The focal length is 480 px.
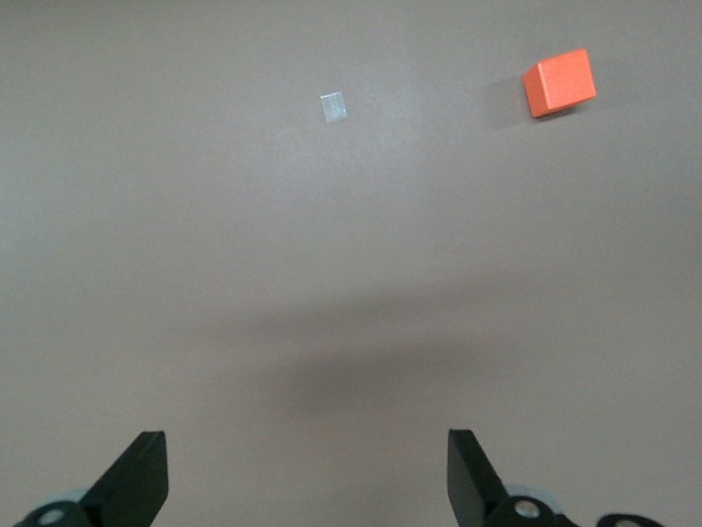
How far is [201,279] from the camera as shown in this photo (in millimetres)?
554

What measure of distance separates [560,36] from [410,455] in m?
0.50

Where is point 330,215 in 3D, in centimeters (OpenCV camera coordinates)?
(-2.3, -5.5, 54.2)

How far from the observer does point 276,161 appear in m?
0.54

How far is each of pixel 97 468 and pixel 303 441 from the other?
265mm

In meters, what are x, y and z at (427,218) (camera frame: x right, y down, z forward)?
(0.086, -0.051, 0.540)

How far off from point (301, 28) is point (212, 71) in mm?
109

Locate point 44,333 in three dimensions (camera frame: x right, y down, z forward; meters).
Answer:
(-0.374, 0.086, 0.568)

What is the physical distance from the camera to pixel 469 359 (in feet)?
1.83

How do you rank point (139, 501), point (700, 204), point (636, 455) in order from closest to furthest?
point (139, 501), point (700, 204), point (636, 455)

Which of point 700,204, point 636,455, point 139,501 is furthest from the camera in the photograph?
point 636,455

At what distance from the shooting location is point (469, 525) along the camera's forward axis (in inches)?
4.96

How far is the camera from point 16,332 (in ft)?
1.86

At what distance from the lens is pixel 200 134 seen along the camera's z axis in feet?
1.75

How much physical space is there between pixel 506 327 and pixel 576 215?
14.8 cm

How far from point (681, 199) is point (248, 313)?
50.4 centimetres

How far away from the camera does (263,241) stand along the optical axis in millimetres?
547

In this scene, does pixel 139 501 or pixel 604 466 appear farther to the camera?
pixel 604 466

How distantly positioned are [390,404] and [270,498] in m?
0.19

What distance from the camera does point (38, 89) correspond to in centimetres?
53.2

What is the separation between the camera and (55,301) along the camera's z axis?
1.844 ft

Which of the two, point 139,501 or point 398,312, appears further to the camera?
point 398,312
